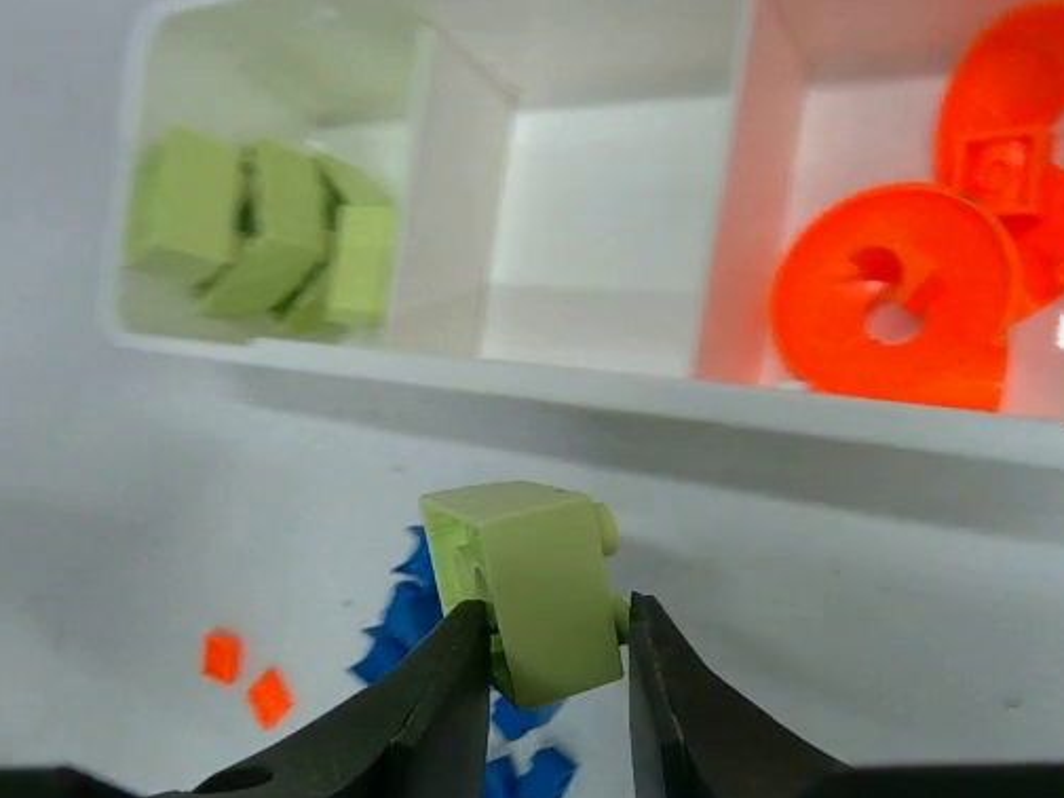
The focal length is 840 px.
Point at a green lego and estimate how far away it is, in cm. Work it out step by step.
Pixel: (191, 186)
Edges: (175, 279), (199, 133)
Size in pixels = √((199 − 175)² + (279 − 133)²) = 148 px
Actual size ≈ 3.9 cm
Depth = focal length × actual size / size in pixels = 840 × 3.9 / 148 = 22.1 cm
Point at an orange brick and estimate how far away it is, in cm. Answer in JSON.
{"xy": [271, 697], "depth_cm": 29.2}
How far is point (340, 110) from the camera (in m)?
0.269
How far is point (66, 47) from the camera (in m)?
0.374
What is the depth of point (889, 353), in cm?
16.7
